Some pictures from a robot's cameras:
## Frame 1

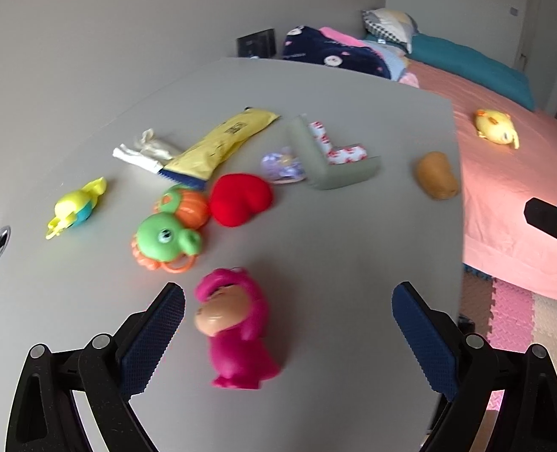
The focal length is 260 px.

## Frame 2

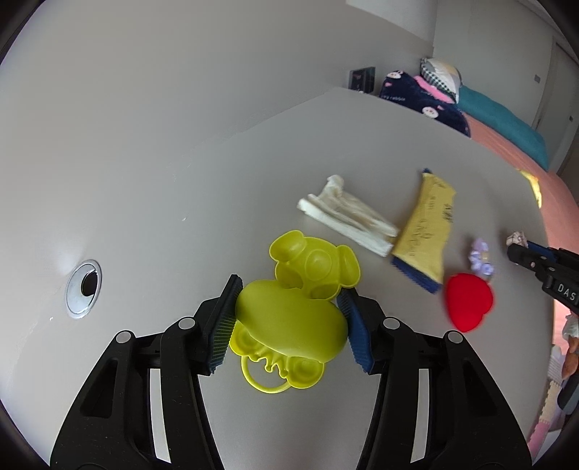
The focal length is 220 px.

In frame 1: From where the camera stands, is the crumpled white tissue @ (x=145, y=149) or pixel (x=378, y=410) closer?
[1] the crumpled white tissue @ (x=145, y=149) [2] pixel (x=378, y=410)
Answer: [2]
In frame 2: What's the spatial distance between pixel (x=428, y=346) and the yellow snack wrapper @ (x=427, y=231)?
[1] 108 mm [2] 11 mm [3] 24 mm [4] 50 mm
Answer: [1]
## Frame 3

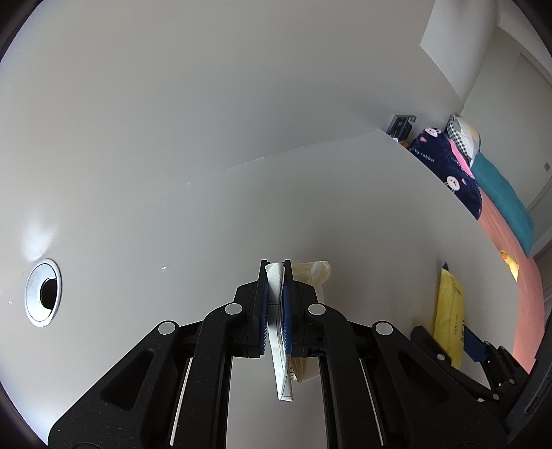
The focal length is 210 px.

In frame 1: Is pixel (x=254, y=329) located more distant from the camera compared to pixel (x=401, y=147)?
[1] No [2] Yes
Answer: [1]
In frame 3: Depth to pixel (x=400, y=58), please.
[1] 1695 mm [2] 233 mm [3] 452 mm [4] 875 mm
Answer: [2]
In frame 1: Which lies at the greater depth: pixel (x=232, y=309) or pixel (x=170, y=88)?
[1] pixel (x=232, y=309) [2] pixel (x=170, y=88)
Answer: [2]
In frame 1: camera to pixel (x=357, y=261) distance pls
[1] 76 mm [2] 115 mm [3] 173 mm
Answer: [3]
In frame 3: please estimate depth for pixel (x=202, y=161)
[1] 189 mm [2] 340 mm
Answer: [1]
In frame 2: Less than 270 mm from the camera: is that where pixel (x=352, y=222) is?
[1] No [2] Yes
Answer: [2]
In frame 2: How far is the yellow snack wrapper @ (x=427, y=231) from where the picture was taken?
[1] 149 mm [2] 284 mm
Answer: [1]
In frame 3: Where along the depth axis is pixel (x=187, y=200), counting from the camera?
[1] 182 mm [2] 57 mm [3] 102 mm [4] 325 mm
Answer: [1]
